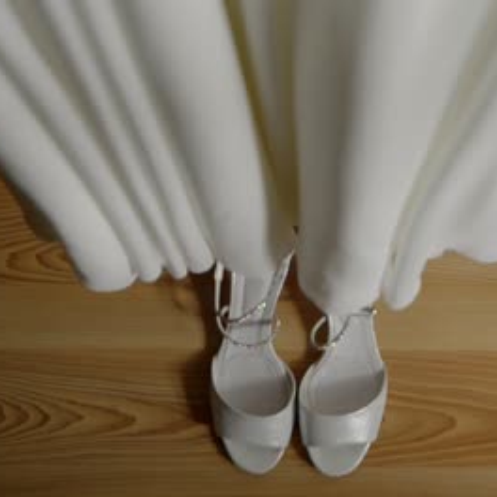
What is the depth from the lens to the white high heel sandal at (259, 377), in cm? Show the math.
Edge pixels: (253, 279), (253, 474)
Physical size across the line of sight ≈ 19.6 cm
Size in the image = 474 − 279 = 195 px
Focal length ≈ 930 px
Distance = focal length × physical size ÷ size in the image = 930 × 19.6 ÷ 195 = 93.5 cm
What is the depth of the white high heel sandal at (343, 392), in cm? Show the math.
Edge pixels: (343, 314), (342, 476)
Physical size across the line of sight ≈ 16.3 cm
Size in the image = √((343 − 342)² + (476 − 314)²) = 162 px
Distance = focal length × physical size ÷ size in the image = 930 × 16.3 ÷ 162 = 93.6 cm
